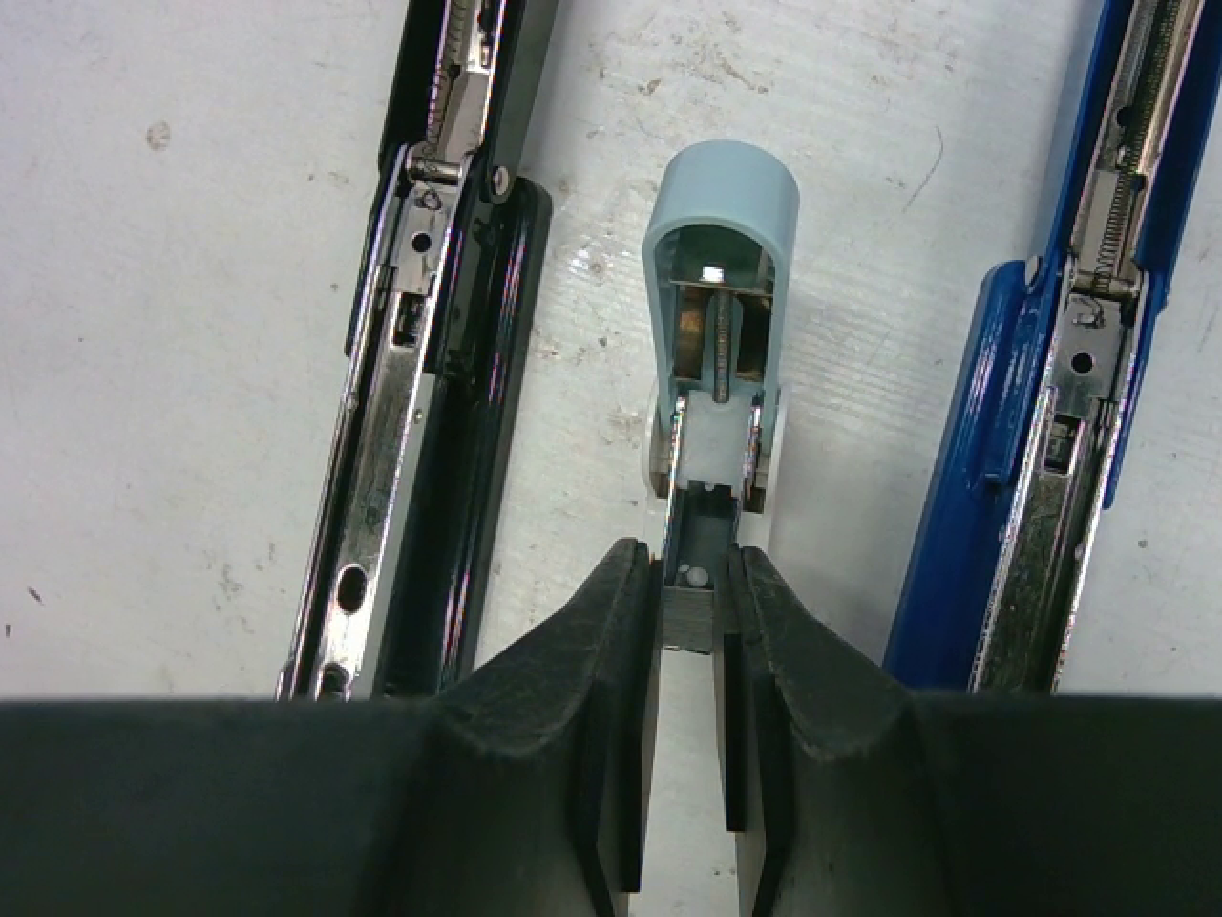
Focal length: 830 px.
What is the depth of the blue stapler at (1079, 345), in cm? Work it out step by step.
Real size ≈ 3.5 cm
Edges: (976, 317), (1143, 363)
Size in the image = sqrt((1143 - 976)^2 + (363 - 317)^2) = 173 px
Depth = focal length * real size / size in the image = 830 * 3.5 / 173 = 16.8 cm
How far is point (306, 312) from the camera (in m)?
0.196
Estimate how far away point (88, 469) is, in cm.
20.2
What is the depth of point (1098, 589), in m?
0.178
